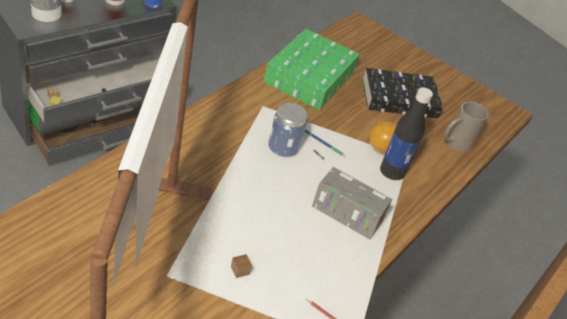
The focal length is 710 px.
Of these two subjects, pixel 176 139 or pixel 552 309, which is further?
pixel 176 139

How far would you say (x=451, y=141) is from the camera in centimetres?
170.3

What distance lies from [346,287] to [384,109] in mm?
561

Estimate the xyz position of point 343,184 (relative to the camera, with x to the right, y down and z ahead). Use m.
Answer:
(0.121, 0.051, 1.443)

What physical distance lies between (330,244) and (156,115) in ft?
2.072

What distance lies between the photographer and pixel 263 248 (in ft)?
4.525

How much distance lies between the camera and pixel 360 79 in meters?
1.842

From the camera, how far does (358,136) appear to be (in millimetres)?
1676

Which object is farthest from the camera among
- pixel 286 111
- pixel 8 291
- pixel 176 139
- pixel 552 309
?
pixel 286 111

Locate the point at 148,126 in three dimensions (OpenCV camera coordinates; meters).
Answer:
(-0.166, -0.041, 0.865)

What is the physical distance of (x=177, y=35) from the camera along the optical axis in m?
1.007

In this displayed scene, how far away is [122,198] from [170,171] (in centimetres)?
62.4

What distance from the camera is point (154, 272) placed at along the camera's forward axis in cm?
129.5

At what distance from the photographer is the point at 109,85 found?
2407mm

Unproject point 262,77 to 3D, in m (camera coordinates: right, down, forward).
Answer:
(-0.051, -0.204, 1.768)

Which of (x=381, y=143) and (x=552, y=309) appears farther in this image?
(x=381, y=143)

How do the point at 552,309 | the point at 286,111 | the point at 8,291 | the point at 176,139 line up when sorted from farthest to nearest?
the point at 286,111, the point at 176,139, the point at 8,291, the point at 552,309

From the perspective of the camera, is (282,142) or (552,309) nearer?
(552,309)

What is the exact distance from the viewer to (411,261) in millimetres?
2349

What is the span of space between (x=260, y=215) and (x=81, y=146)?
112.4cm

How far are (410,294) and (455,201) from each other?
0.494 m

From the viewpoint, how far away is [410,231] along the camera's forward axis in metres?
1.488

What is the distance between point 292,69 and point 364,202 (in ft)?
1.466
